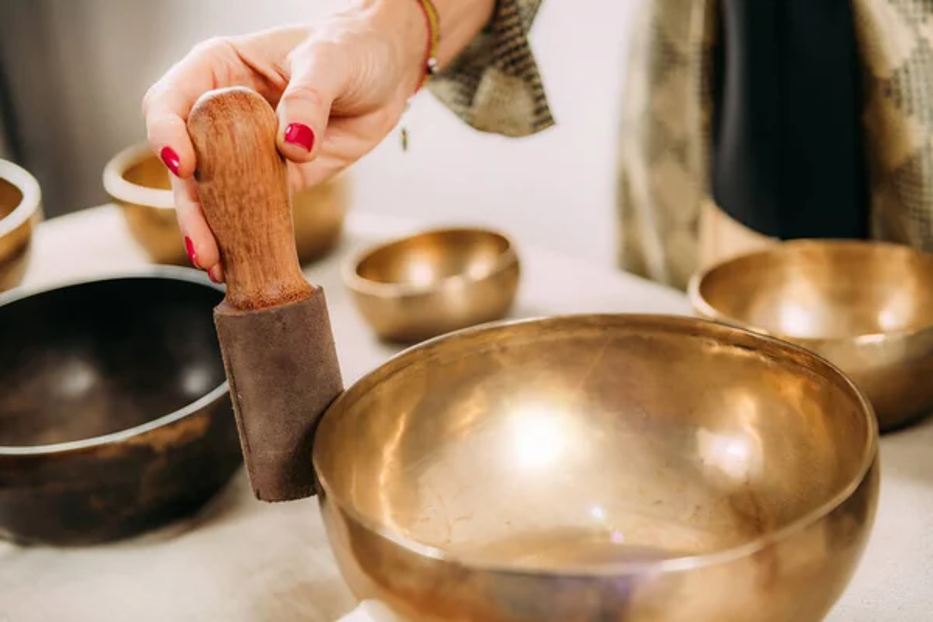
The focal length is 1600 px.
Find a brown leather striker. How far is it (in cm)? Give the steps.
Pixel: (263, 293)
Opposite edges: (229, 90), (297, 498)
Apparent size = sqrt((297 - 229)**2 + (498 - 90)**2) = 414 px
Physical size ~ 18.8 cm
Distance = focal length * physical size / apparent size = 1600 * 18.8 / 414 = 72.7 cm
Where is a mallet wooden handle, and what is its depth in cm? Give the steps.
Pixel: (246, 198)
Opposite edges: (223, 89), (271, 307)
Apparent size = sqrt((271 - 223)**2 + (307 - 89)**2) = 223 px
Physical size ~ 10.1 cm
Distance = focal length * physical size / apparent size = 1600 * 10.1 / 223 = 72.5 cm
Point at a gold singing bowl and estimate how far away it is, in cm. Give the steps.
Pixel: (160, 221)
Opposite edges: (111, 196), (341, 221)
Apparent size = sqrt((341 - 111)**2 + (221 - 196)**2) = 231 px
Physical size ~ 17.0 cm
Distance = focal length * physical size / apparent size = 1600 * 17.0 / 231 = 117.7 cm
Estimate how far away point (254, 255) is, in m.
0.728
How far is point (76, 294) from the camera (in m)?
0.984
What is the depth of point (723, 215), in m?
1.296
